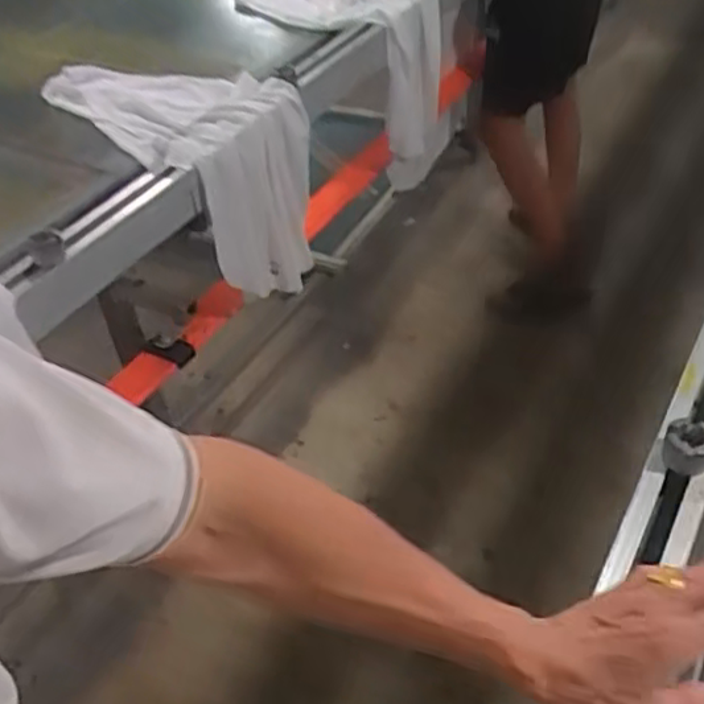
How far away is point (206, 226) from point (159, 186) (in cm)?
9.6

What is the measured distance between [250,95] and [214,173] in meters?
0.219

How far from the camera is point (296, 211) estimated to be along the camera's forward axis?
1300 mm

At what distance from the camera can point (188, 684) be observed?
1369mm

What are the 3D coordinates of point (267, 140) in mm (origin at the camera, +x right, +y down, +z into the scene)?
(-129, -323, 1220)

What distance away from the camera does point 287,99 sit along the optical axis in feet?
4.112

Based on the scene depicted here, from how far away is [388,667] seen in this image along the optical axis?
1.289 metres

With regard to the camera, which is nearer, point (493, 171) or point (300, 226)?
point (300, 226)

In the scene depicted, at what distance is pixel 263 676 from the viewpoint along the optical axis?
1.350 m

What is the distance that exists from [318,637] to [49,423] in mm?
1111

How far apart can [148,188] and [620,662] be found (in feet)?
2.916

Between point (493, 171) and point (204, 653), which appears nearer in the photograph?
point (204, 653)

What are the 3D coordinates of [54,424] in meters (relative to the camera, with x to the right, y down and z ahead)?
(-0.119, 0.029, 0.321)

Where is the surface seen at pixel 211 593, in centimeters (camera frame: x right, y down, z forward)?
(-24.2, 41.7, 137.6)

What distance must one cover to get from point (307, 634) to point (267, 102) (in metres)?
0.873

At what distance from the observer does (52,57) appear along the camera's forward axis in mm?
1533

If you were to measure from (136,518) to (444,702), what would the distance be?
41.51 inches

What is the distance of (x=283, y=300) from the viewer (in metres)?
1.383

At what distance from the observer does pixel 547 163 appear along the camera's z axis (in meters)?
2.111

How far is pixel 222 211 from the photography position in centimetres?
117.2

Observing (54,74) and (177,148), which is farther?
(54,74)

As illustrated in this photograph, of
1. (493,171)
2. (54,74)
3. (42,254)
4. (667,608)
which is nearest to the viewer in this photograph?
(667,608)

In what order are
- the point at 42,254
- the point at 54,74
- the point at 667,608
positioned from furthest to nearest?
the point at 54,74 → the point at 42,254 → the point at 667,608
